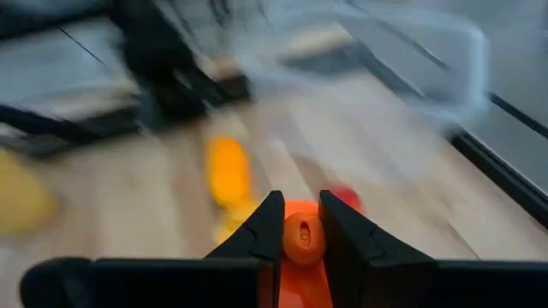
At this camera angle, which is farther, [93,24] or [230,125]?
[93,24]

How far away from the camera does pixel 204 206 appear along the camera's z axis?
1.224ft

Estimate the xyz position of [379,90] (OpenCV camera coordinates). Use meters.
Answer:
(0.189, -0.119, 0.502)

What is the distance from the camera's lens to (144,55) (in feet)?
1.217

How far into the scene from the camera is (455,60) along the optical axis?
0.360 m

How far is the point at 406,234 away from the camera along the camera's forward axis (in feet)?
1.084

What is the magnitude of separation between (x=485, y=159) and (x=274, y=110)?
1.060ft

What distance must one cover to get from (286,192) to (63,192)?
32.5cm

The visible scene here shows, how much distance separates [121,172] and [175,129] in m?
0.108

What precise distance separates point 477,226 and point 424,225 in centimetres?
6.2

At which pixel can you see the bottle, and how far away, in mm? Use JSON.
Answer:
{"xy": [299, 244], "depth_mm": 88}

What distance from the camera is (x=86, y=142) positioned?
1.467ft

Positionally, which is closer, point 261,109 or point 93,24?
point 261,109

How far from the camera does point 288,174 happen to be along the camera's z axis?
0.399 meters

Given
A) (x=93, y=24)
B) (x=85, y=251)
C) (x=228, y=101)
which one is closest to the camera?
(x=85, y=251)

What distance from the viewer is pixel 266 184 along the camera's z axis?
390 millimetres

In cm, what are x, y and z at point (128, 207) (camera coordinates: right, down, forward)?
(-20.0, 7.1, 37.9)

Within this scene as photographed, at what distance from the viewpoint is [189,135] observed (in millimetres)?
463
